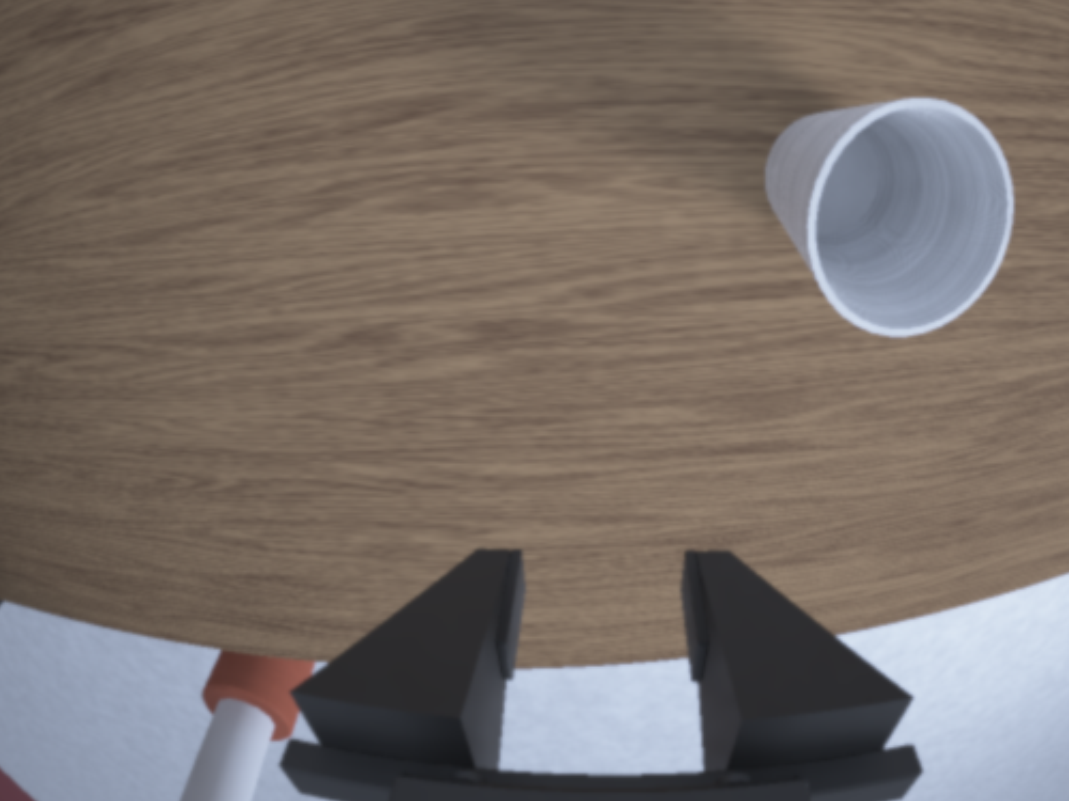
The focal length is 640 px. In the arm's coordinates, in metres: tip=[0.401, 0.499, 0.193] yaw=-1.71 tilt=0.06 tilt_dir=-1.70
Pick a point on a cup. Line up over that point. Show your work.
Cup: at (894, 210)
Going straight down, the gripper lands at: (579, 258)
Offset right in the picture ≈ 0.152 m
Offset up in the picture ≈ 0.031 m
Picture right, in the arm's axes = (cos(yaw), sin(yaw)) = (cos(-1.71), sin(-1.71)) = (-0.139, -0.990)
Picture up, in the arm's axes = (-sin(yaw), cos(yaw)) = (0.990, -0.139)
Move = offset right × picture right + offset up × picture up = 0.152 × (-0.139, -0.990) + 0.031 × (0.990, -0.139) = (0.010, -0.155) m
New position = tip + move = (0.401, 0.499) + (0.010, -0.155) = (0.411, 0.344) m
Distance to move = √(0.010² + (-0.155)²) = 0.155 m
Lined up to begin with (within 0.02 m)? 0.155 ≥ 0.02, so no
